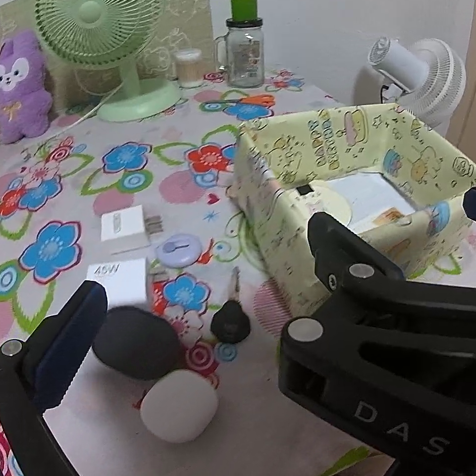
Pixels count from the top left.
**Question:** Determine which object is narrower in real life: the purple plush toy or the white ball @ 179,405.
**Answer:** white ball

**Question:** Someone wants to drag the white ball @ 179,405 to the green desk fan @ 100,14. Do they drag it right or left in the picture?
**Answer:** left

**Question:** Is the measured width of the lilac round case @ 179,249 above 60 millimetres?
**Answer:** No

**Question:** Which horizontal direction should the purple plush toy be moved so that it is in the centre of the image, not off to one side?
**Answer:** right

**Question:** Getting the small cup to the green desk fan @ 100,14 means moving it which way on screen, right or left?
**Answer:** left

